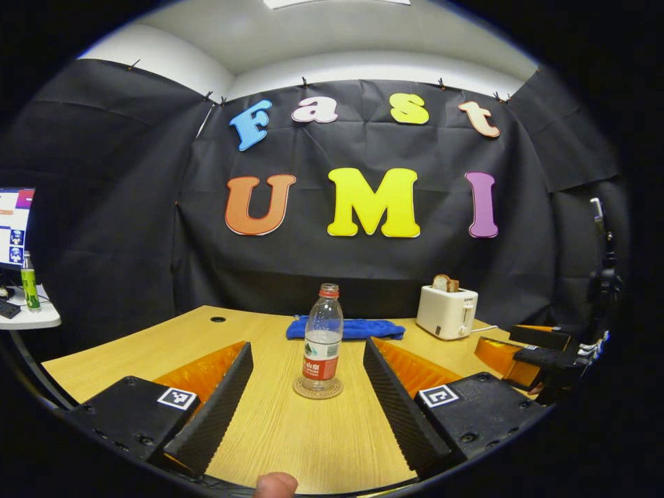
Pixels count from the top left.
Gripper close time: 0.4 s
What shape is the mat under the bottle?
The mat under the bottle is round.
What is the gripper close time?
0.4 s
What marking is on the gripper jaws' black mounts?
Black-and-white square markers
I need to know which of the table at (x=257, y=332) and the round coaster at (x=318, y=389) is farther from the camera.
the table
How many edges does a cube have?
A cube has 12 edges.
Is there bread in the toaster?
Yes, bread is sticking out of the top of the toaster.
